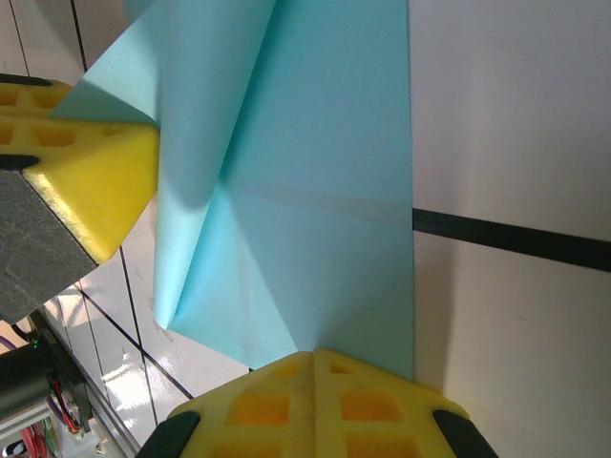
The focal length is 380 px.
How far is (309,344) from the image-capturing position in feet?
0.31

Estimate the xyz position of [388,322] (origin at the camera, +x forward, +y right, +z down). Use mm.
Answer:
(76, 17, 18)

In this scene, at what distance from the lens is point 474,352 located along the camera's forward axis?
64 mm

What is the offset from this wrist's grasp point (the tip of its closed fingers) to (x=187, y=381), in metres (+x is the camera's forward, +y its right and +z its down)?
(0.070, -0.053, 0.030)

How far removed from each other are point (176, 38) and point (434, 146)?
52 mm

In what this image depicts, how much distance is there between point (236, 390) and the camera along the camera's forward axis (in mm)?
72

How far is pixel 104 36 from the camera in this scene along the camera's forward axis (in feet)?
0.44

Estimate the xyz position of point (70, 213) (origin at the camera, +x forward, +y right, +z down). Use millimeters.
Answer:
(92, -58, -5)

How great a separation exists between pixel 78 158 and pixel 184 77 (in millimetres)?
37

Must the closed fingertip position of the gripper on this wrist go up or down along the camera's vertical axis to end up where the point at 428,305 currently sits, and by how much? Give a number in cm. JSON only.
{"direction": "up", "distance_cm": 2.1}

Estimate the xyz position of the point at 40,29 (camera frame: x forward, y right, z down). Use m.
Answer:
(0.184, -0.130, -0.100)

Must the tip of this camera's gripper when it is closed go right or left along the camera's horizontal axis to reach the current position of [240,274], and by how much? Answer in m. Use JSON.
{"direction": "left", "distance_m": 0.021}

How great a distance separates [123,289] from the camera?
0.19 m

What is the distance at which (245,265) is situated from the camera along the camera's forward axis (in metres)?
0.10

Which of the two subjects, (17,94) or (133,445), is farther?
(133,445)

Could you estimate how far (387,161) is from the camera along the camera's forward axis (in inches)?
2.61

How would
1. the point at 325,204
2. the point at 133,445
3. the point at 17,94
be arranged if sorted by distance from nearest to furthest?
the point at 325,204
the point at 17,94
the point at 133,445

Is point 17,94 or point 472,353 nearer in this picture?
point 472,353

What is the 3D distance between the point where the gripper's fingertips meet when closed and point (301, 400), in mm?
26

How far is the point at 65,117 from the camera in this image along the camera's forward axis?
0.335 feet

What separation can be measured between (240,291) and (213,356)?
0.04 metres

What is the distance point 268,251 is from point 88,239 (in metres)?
0.05

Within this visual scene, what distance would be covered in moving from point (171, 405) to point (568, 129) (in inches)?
7.85

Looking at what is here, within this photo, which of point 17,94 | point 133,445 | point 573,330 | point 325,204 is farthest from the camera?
point 133,445

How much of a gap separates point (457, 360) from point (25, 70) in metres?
0.28

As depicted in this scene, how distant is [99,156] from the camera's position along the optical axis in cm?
9.5
